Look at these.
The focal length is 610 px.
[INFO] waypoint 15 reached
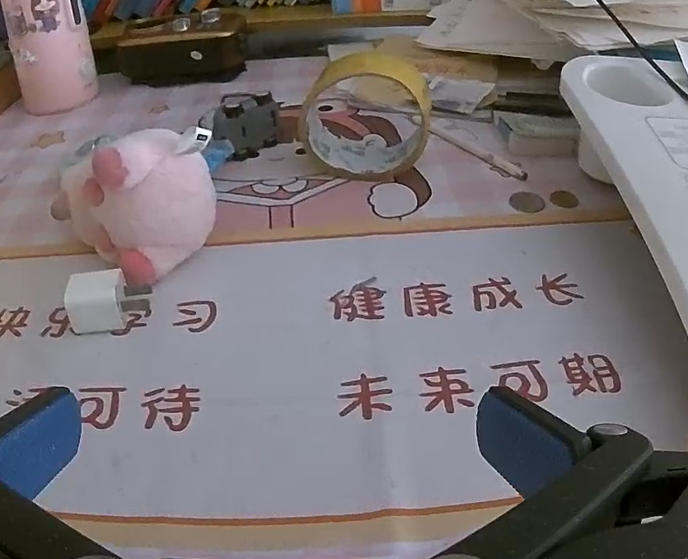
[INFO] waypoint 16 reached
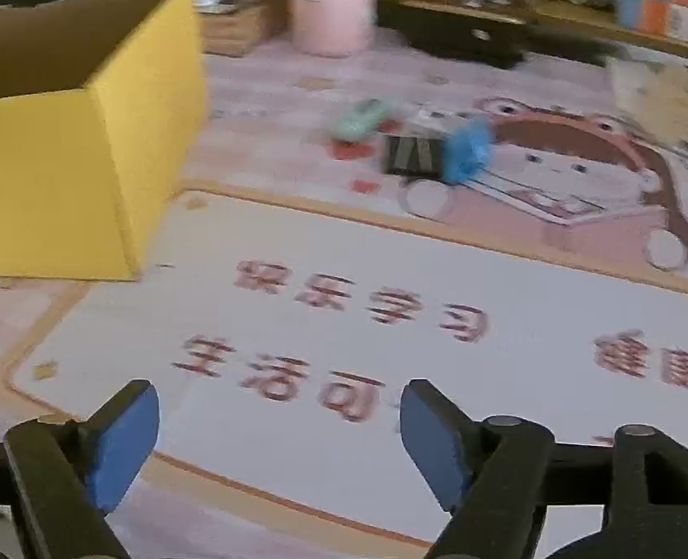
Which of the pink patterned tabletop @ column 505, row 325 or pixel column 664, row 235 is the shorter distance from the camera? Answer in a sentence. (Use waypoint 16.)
Looking at the pink patterned tabletop @ column 505, row 325 and pixel column 664, row 235, what sits nearer the lens is the pink patterned tabletop @ column 505, row 325.
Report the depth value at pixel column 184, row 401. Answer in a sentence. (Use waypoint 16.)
The range from the camera to pixel column 184, row 401 is 27.5 centimetres.
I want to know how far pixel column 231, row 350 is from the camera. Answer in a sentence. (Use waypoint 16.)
From the lens, pixel column 231, row 350 is about 30.0 centimetres away.
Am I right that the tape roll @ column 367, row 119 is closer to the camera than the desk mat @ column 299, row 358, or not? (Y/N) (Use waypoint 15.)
N.
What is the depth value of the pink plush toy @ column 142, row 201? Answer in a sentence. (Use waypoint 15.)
The scene depth at the pink plush toy @ column 142, row 201 is 31.7 centimetres.
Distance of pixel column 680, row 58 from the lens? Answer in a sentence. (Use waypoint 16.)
From where the picture was taken, pixel column 680, row 58 is about 57.7 centimetres away.
